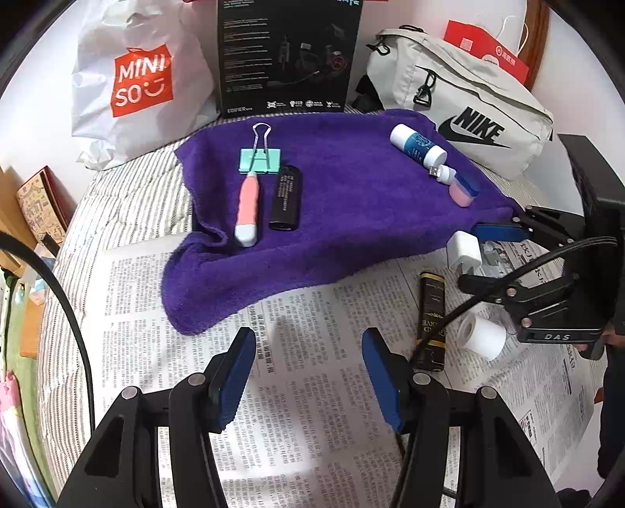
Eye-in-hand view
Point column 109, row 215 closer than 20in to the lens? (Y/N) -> Y
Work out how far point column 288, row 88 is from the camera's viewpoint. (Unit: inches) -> about 11.8in
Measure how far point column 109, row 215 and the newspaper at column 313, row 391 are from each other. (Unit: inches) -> about 11.0in
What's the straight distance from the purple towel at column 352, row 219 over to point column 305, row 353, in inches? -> about 4.7in
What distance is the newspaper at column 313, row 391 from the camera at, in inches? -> about 5.2in
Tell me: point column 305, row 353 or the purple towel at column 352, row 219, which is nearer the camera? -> point column 305, row 353
